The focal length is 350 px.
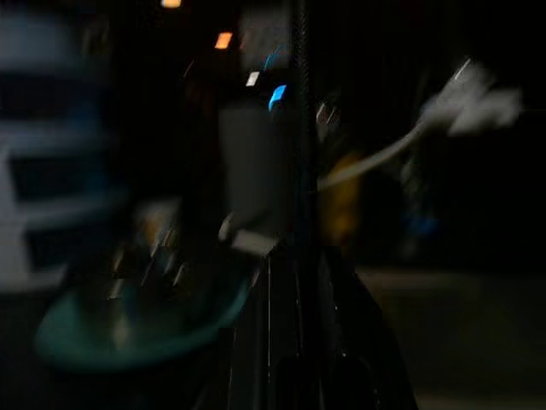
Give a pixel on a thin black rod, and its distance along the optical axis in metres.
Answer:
[304,127], 0.096 metres

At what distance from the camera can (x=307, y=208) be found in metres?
0.10

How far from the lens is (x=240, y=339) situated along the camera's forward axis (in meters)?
0.07

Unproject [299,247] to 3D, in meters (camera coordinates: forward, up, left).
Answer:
(0.095, -0.013, -0.007)

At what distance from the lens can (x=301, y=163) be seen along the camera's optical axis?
3.89 inches

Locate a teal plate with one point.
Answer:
(128, 328)

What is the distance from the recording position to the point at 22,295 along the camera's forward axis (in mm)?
445

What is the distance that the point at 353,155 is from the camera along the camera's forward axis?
1.842ft

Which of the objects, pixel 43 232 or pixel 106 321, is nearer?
pixel 106 321

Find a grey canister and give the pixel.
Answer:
[257,166]

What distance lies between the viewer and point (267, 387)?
0.202 feet

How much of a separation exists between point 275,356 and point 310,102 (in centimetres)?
6.4

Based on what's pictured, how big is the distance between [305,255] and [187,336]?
0.889 feet

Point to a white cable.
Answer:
[402,140]

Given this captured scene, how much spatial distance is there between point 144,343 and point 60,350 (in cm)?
7.4

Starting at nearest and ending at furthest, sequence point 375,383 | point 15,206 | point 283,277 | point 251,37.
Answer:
point 375,383
point 283,277
point 15,206
point 251,37

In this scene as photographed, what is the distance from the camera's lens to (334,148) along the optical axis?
0.56 m

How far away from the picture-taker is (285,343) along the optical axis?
0.07m

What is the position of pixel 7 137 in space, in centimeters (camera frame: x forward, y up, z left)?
(44.1, 7.8, 34.6)

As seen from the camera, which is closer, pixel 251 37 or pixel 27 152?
pixel 27 152

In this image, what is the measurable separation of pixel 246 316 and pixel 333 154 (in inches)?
19.99
